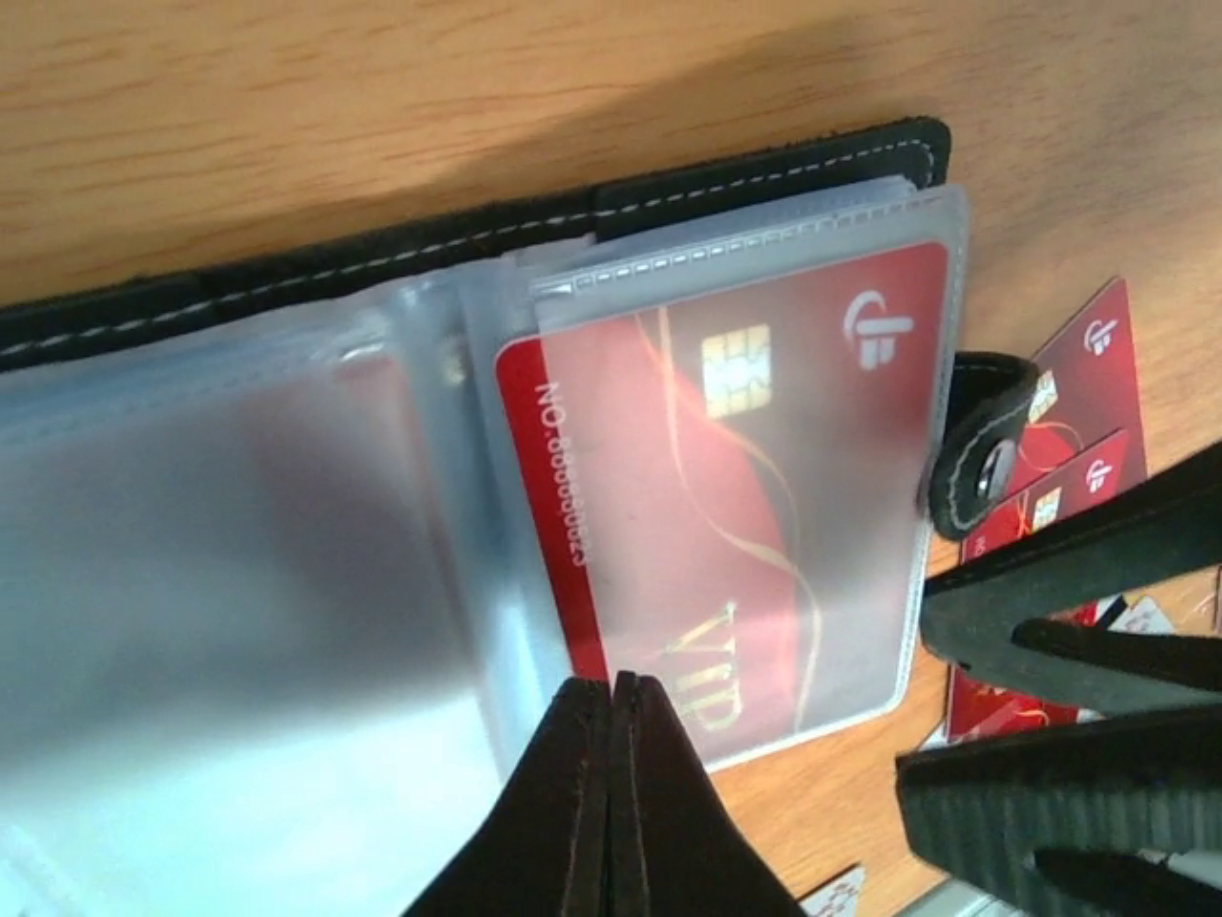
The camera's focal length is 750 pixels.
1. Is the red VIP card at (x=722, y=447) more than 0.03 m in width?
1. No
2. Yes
2.
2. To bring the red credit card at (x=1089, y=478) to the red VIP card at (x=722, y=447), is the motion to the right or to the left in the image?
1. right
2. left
2.
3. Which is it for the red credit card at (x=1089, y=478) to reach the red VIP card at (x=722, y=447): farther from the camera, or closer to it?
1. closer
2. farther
1.
